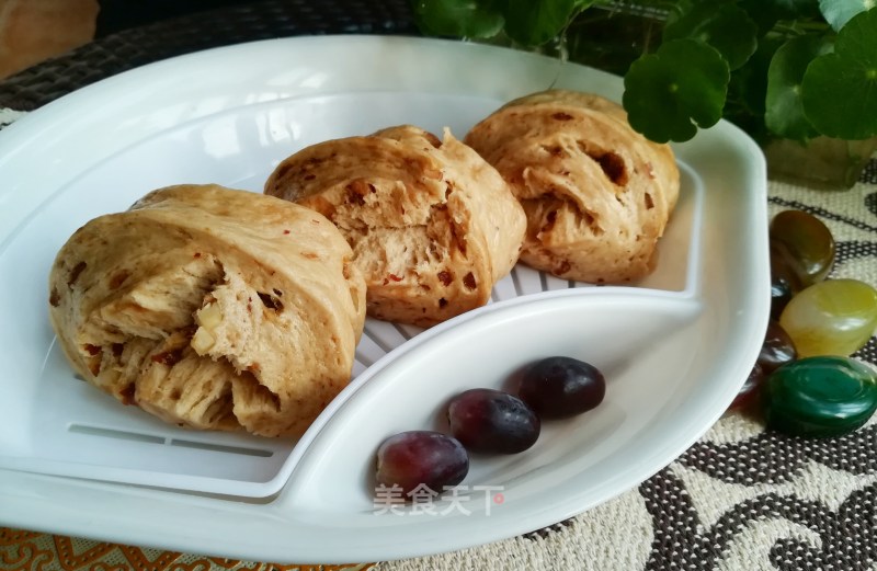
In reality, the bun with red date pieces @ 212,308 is 7.9 cm wide.
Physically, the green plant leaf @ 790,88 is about 3.2 cm in length.
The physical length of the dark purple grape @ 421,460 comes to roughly 2.3 cm.
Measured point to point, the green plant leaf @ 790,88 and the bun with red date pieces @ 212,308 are 19.9 cm apart.
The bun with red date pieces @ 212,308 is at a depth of 28.4 cm.
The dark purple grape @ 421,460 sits 28.8 cm from the camera.
